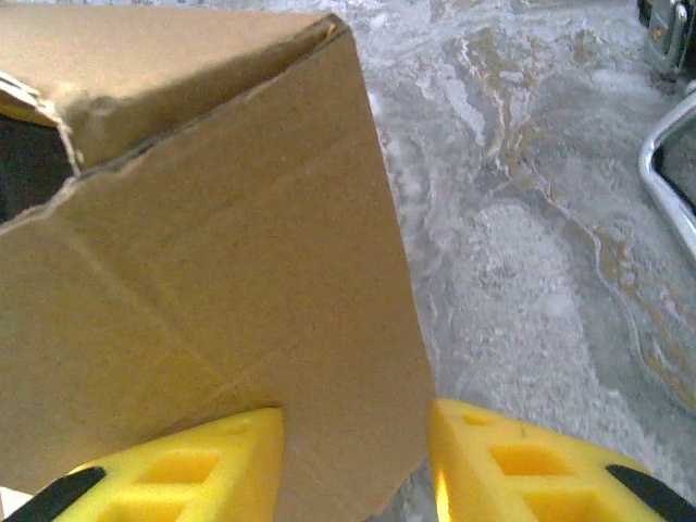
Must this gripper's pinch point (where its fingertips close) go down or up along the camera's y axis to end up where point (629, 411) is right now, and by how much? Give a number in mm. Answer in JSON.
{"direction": "down", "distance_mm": 18}

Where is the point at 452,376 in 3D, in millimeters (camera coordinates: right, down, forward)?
(44, 50, 182)

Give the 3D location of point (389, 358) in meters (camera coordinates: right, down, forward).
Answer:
(0.010, 0.024, 0.107)

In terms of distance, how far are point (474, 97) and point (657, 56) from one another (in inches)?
3.72

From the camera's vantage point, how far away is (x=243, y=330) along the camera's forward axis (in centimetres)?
7.8

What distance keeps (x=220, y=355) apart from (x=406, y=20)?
0.35 meters

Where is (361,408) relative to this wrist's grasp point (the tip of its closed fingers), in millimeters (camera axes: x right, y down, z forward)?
(2, 3, 17)

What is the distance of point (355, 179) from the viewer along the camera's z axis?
78 millimetres

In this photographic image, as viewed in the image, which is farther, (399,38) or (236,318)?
(399,38)

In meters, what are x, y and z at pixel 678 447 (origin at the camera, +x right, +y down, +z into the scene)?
(0.109, 0.062, 0.139)

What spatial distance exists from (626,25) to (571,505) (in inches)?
11.21

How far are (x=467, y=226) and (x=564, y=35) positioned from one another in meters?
0.15

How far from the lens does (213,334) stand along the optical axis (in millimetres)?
74

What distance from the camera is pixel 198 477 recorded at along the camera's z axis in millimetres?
73

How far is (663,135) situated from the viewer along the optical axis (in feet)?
0.60

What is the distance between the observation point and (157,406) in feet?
0.24

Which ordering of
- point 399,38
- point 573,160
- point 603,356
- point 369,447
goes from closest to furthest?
point 369,447, point 603,356, point 573,160, point 399,38

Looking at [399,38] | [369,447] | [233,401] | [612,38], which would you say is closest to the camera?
[233,401]

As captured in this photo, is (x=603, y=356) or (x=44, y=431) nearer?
(x=44, y=431)

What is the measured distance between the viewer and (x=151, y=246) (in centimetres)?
6.1

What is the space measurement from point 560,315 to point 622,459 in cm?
12.1

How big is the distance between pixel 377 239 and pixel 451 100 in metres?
0.22

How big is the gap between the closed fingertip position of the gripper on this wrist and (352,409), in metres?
0.01

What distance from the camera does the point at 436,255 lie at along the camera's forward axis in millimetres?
218

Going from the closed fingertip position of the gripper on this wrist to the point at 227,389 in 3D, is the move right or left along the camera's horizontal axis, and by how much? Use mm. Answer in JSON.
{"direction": "left", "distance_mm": 24}

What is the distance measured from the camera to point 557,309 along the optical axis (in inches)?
7.03

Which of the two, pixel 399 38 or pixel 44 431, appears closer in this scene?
pixel 44 431
